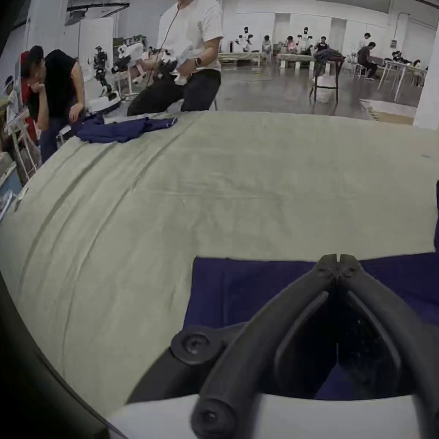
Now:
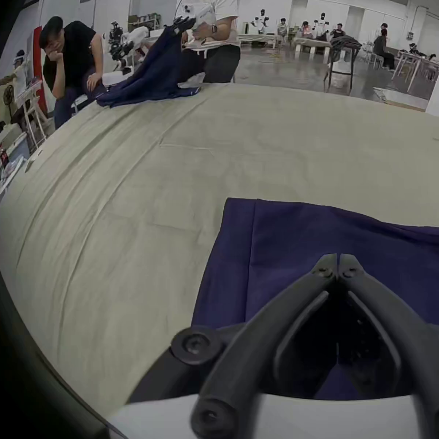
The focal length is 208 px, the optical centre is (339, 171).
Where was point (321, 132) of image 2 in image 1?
[300, 164]
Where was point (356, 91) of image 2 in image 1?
[342, 104]
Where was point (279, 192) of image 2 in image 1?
[253, 244]
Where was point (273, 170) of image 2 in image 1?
[247, 216]
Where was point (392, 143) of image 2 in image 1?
[379, 169]
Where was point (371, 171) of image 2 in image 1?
[355, 207]
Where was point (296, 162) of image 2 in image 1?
[272, 205]
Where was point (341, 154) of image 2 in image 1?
[322, 189]
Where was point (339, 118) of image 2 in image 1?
[321, 143]
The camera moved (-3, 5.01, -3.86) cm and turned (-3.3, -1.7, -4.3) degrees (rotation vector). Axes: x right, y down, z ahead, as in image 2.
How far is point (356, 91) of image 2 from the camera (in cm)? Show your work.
Match in image 1: (342, 104)
Lens distortion: too large to triangulate
Estimated depth: about 295.9 cm
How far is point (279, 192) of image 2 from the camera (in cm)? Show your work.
Match in image 1: (253, 244)
Lens distortion: too large to triangulate
Estimated depth: about 34.0 cm
